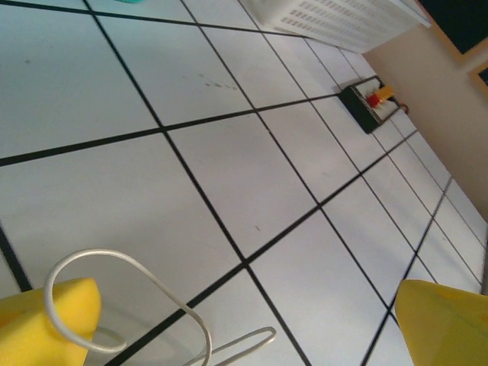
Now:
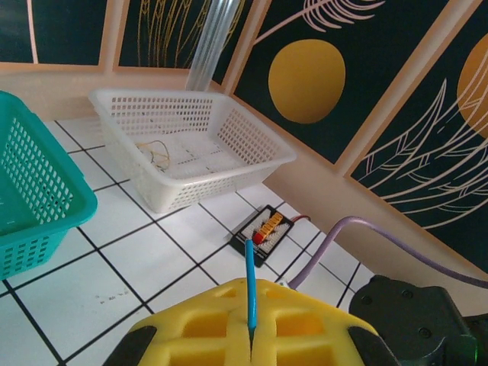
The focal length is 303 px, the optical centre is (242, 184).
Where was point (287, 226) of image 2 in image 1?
[394, 105]
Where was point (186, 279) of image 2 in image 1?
[297, 108]
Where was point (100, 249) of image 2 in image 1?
[201, 27]
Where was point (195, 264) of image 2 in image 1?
[306, 97]
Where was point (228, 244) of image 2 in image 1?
[336, 95]
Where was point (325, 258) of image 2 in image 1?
[424, 157]
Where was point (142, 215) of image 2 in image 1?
[247, 19]
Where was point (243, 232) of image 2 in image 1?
[357, 88]
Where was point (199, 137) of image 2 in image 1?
out of view
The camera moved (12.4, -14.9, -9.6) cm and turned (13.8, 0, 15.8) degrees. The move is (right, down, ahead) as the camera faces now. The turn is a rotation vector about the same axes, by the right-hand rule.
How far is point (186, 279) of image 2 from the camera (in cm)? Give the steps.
Match in image 1: (297, 108)
Lens distortion: small
Corrected for the turn = (297, 108) rotated by (-13.8, 0, -15.8) degrees = (283, 170)
Parallax in y = 170 − 279 = -109 px
Pixels from centre = 170 − 184 = -14 px
Depth = (focal length × move down − pixels from centre × move ahead) ÷ parallax = (303 × (-14.9) − (-14) × (-9.6)) ÷ (-109) = (-4514.7 − 134.4) ÷ (-109) = -4649.1 ÷ (-109) = 42.7 cm
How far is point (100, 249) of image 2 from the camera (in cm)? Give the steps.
Match in image 1: (201, 27)
Lens distortion: small
Corrected for the turn = (201, 27) rotated by (-13.8, 0, -15.8) degrees = (176, 125)
Parallax in y = 125 − 249 = -124 px
Pixels from centre = 125 − 184 = -59 px
Depth = (focal length × move down − pixels from centre × move ahead) ÷ parallax = (303 × (-14.9) − (-59) × (-9.6)) ÷ (-124) = (-4514.7 − 566.4) ÷ (-124) = -5081.1 ÷ (-124) = 41.0 cm
